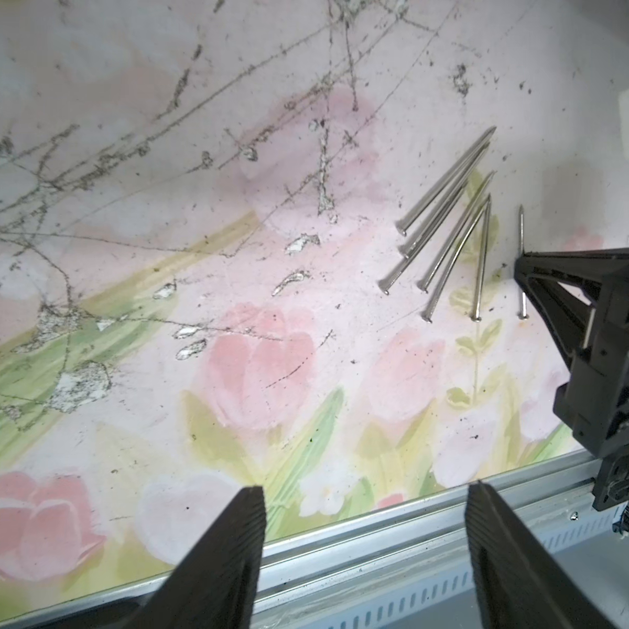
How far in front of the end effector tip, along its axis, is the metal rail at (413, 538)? ~11.7 cm
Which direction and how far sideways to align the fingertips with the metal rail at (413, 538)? Right: 4.0 cm
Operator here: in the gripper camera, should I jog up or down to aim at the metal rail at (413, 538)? Down
